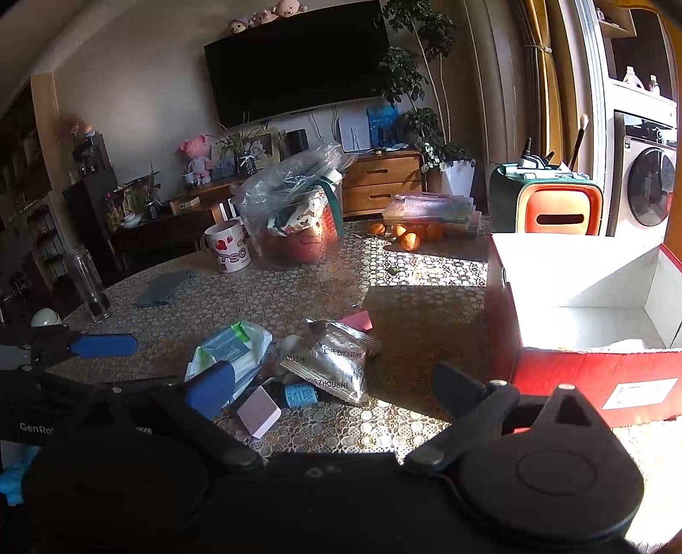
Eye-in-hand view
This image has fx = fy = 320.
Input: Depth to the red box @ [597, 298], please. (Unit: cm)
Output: 33
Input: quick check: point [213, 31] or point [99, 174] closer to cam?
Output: point [213, 31]
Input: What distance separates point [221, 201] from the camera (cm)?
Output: 201
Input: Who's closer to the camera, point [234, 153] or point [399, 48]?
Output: point [399, 48]
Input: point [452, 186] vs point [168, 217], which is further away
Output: point [168, 217]
